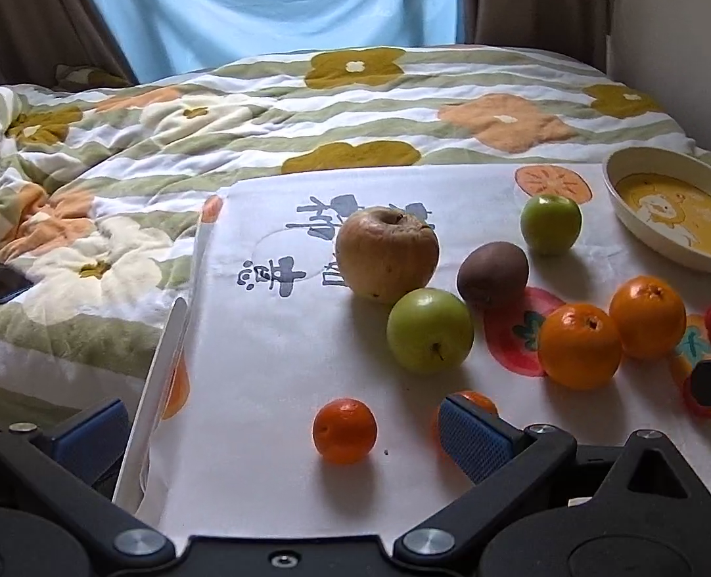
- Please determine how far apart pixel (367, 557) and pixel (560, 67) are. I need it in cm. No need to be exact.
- 149 centimetres
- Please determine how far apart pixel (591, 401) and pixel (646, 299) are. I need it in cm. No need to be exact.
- 8 centimetres
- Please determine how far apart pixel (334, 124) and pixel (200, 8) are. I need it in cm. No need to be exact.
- 90 centimetres
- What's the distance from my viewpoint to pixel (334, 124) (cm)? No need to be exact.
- 101 centimetres
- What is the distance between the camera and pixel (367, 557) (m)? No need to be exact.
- 0.06 metres
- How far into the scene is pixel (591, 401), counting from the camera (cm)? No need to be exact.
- 29 centimetres
